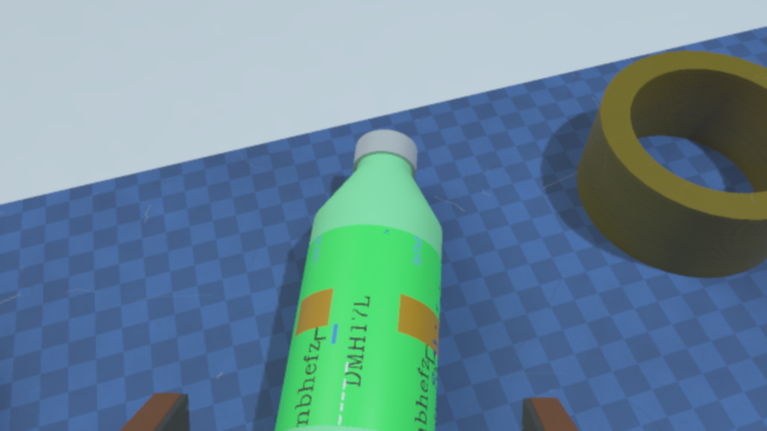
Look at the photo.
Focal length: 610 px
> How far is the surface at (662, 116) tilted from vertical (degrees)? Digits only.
0
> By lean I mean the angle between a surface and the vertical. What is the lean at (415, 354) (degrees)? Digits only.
45
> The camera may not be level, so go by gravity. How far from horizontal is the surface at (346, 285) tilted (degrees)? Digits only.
13
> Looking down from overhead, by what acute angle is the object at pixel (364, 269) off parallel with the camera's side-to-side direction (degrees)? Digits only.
85
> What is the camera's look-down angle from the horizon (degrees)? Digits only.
55
